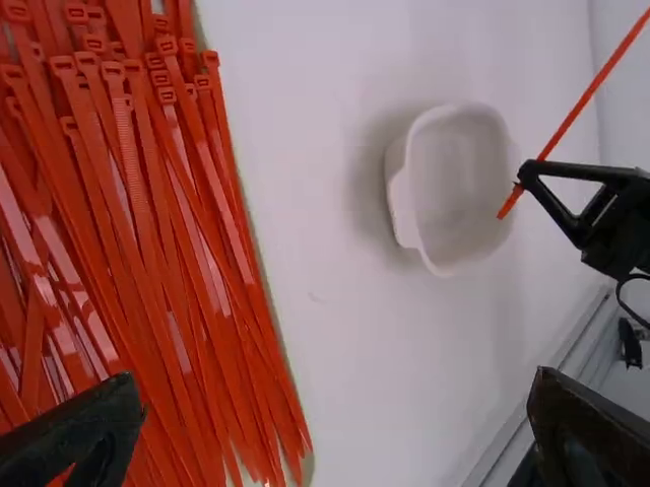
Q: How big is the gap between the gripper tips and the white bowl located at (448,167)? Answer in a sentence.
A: The gap from the gripper tips to the white bowl located at (448,167) is around 0.359 meters.
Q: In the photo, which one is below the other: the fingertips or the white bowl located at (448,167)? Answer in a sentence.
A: In the photo, the fingertips are below the white bowl located at (448,167).
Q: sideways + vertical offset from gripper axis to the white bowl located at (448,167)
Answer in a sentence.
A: The sideways and vertical offset from the gripper's axis to the white bowl located at (448,167) is 0.119 meters to the right and 0.035 meters down.
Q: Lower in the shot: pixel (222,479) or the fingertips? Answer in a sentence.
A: In the shot, pixel (222,479) appears lower than the fingertips.
